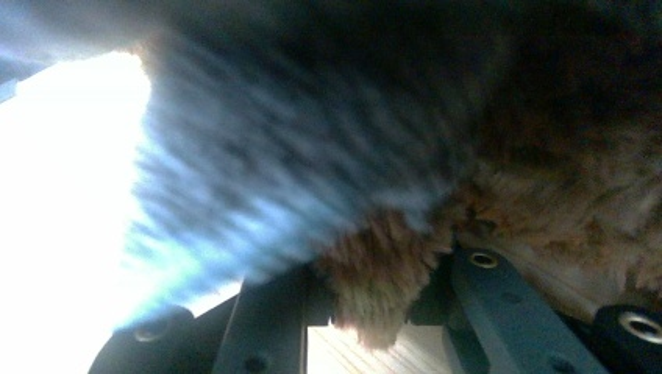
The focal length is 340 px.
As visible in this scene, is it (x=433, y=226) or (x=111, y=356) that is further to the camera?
(x=433, y=226)

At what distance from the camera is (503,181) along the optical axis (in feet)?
0.302

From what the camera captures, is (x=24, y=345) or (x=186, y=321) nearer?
(x=186, y=321)

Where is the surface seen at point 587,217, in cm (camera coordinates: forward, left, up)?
(8.8, -6.7, -0.8)

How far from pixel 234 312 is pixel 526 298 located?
5.5 cm

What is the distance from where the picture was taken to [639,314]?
6.0 centimetres

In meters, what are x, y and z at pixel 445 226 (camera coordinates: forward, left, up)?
(0.085, -0.029, -0.010)

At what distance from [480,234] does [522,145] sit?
0.027 meters

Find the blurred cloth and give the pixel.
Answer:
(274,170)

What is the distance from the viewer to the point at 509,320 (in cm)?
5.9

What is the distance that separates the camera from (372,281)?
0.262 feet

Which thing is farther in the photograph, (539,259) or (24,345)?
(24,345)

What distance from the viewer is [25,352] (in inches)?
5.29

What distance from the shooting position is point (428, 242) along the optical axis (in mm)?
82

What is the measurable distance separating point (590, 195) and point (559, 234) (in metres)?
0.013

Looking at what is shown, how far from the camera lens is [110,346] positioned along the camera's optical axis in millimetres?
58

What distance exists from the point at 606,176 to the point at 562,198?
12 millimetres

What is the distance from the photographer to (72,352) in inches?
4.52
